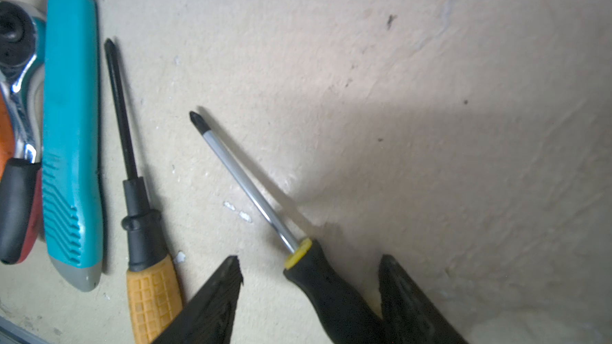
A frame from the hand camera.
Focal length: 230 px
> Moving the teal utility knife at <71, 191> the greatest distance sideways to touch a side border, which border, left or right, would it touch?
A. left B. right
B. right
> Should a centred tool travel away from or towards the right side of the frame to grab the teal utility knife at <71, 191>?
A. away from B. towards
A. away from
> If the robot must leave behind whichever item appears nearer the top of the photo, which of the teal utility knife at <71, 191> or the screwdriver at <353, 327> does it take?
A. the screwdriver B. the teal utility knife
A. the screwdriver
